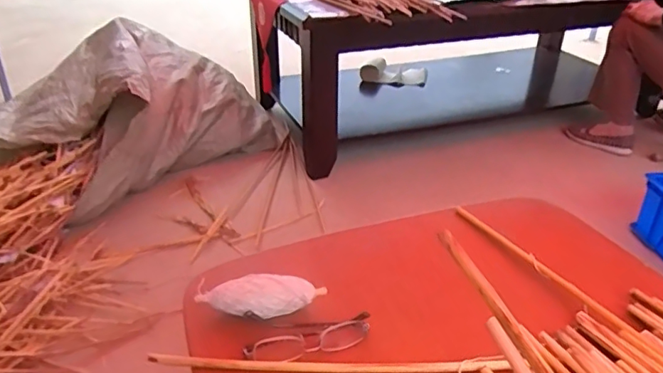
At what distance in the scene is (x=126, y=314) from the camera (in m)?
1.101

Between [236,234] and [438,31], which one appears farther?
[438,31]

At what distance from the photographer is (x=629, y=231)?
143.9 centimetres

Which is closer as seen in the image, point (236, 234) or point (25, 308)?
point (25, 308)

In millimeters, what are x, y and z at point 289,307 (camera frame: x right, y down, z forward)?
(-45, 130, 570)

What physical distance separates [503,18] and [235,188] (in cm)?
97.0

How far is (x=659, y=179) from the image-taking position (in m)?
1.399

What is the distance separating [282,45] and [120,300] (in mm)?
1132

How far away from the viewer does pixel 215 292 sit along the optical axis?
56.5 centimetres

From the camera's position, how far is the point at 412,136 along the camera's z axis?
68.44 inches

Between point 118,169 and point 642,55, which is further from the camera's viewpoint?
point 642,55

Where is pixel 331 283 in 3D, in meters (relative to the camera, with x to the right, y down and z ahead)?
(0.001, 0.118, 0.640)

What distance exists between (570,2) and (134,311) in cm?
155.5

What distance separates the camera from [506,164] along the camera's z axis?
1.715 m

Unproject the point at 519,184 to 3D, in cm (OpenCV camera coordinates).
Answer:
(58.6, -0.8, 163.7)

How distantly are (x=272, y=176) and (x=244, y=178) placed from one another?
85mm

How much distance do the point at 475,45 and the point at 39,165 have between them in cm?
202.3

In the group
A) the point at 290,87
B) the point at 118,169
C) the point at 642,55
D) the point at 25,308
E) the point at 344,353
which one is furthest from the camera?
the point at 290,87

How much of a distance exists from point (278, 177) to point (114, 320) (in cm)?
68.2

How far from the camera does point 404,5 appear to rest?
137.9 cm

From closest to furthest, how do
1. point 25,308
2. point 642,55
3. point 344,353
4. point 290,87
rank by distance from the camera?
point 344,353, point 25,308, point 642,55, point 290,87

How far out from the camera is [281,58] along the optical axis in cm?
199.4

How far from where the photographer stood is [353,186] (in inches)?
60.99
